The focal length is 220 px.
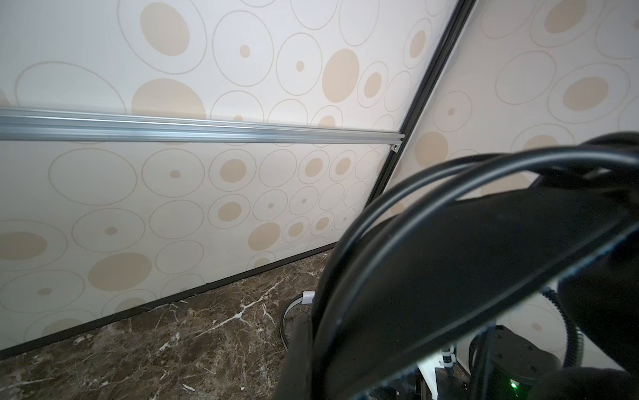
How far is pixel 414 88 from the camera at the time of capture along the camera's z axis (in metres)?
0.668

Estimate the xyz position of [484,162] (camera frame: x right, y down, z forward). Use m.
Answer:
(0.050, -0.010, 0.066)

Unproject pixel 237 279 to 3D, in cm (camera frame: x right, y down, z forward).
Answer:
(-23.6, 22.1, 66.5)

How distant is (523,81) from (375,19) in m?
0.368

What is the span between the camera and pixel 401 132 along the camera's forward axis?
73.7cm

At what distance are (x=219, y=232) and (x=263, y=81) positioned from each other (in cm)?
35.9

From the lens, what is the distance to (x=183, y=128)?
36.7cm

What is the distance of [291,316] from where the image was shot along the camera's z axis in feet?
2.010

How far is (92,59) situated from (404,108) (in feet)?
2.295

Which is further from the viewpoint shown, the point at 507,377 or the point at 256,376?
the point at 256,376

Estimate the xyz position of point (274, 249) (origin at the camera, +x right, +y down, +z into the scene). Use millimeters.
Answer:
(-139, 152, 738)

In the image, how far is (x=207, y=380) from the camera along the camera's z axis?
461mm

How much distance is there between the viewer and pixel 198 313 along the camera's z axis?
0.554m

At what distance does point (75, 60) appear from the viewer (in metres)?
0.285

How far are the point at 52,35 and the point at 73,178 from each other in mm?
187

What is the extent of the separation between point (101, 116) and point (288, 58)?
30.7 cm

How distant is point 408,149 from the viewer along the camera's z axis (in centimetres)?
75.5

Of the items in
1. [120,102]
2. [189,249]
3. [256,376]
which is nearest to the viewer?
[120,102]

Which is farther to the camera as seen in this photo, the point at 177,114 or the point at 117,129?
the point at 177,114

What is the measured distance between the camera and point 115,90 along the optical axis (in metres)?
0.321

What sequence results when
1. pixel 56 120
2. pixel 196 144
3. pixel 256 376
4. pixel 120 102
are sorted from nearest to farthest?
pixel 56 120 < pixel 120 102 < pixel 196 144 < pixel 256 376

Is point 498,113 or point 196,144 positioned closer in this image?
point 196,144

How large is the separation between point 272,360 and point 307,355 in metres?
0.553
